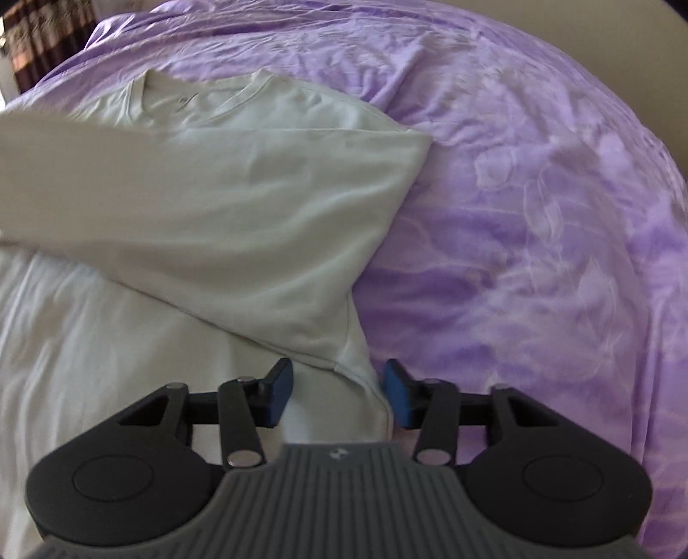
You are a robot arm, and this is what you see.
pixel x=424, y=80 distance from the bedspread located at x=538, y=194	19.9 cm
range delta the shirt located at x=215, y=207 minus pixel x=408, y=381	9.5 cm
the bedspread located at x=538, y=194 distance from viewpoint	22.4 cm
pixel x=197, y=165 camera range	21.8 cm
